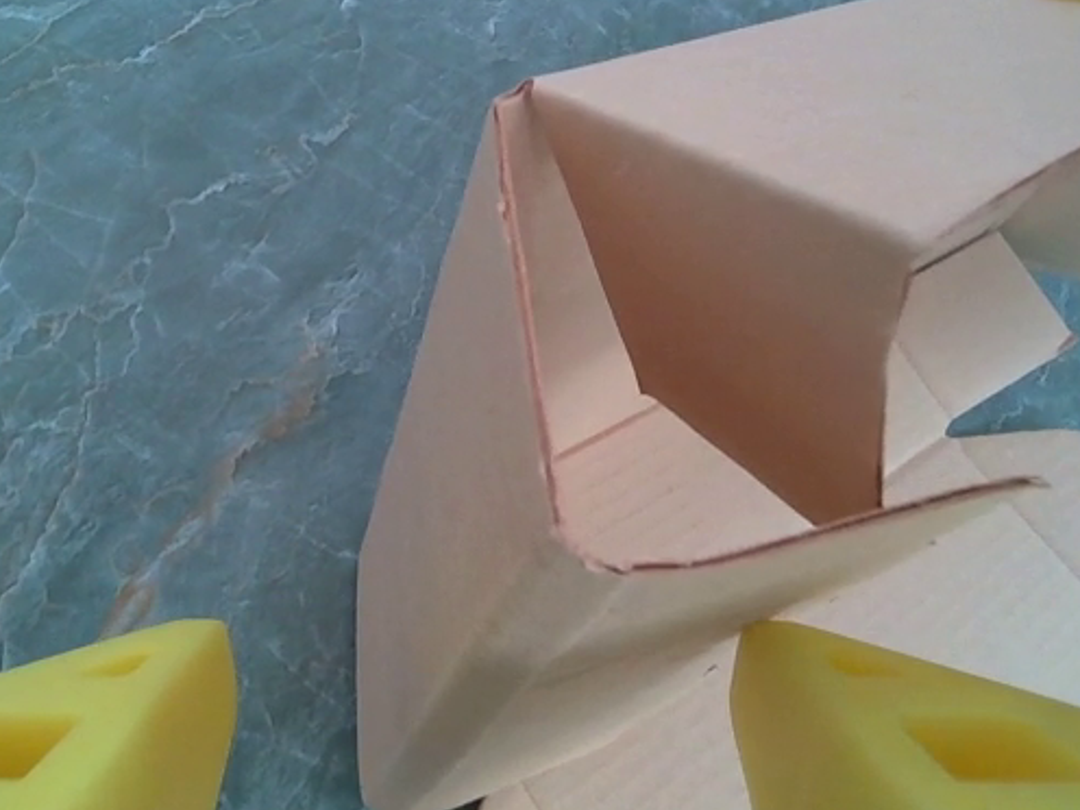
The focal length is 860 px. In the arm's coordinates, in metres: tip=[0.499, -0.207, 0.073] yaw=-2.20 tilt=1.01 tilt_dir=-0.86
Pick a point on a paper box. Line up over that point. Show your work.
Paper box: pixel (730, 286)
Spot straight below the gripper: (481, 660)
Offset right in the picture ≈ 0.004 m
Offset up in the picture ≈ 0.019 m
Picture right, in the arm's axes = (cos(yaw), sin(yaw)) = (cos(-2.20), sin(-2.20)) = (-0.589, -0.808)
Picture up, in the arm's axes = (-sin(yaw), cos(yaw)) = (0.808, -0.589)
Move = offset right × picture right + offset up × picture up = 0.004 × (-0.589, -0.808) + 0.019 × (0.808, -0.589) = (0.013, -0.014) m
New position = tip + move = (0.499, -0.207) + (0.013, -0.014) = (0.512, -0.221) m
Distance to move = √(0.013² + (-0.014)²) = 0.019 m
Lined up before moving (within 0.02 m)? 0.019 < 0.02, so yes
